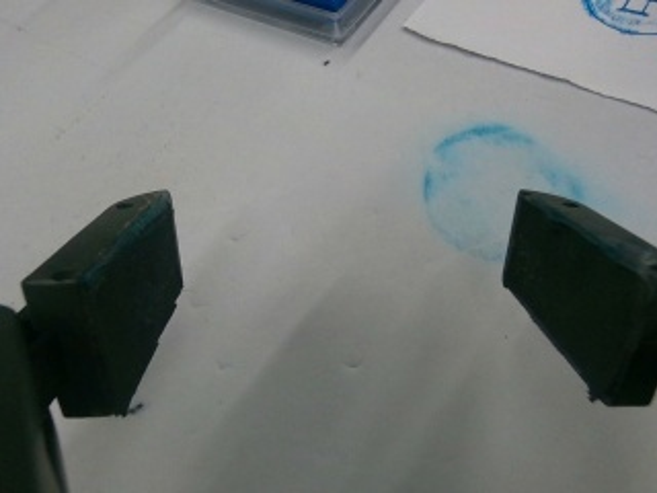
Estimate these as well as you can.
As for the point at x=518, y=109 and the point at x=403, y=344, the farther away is the point at x=518, y=109.
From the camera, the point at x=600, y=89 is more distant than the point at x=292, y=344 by 0.9 inches.
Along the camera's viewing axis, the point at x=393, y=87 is 6.4 inches out.
